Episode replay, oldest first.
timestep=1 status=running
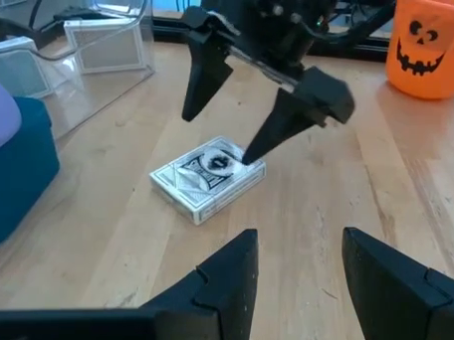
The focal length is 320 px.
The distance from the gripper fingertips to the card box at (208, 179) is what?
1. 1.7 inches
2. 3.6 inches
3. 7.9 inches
3.
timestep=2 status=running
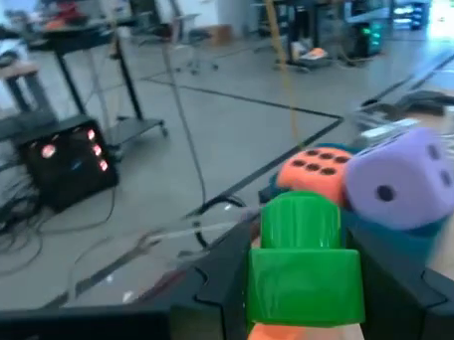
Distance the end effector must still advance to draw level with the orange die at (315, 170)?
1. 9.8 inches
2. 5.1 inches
1.
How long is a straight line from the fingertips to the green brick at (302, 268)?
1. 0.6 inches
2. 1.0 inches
2.
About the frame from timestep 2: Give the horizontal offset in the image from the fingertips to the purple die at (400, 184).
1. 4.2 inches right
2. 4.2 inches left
1.
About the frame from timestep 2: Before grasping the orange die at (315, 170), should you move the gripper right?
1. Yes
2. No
1.
